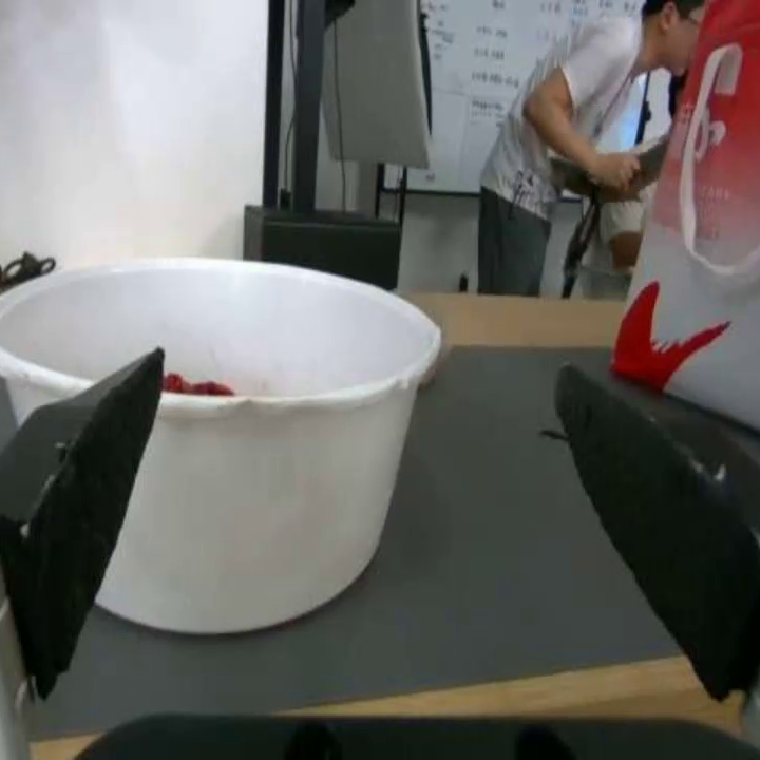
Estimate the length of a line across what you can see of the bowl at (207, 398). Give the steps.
Real size ≈ 21.4 cm
Edges: (207, 259), (207, 634)
Apparent size = 634 − 259 = 375 px
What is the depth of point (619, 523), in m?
0.105
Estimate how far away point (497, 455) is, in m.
0.387
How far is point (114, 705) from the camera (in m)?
0.193
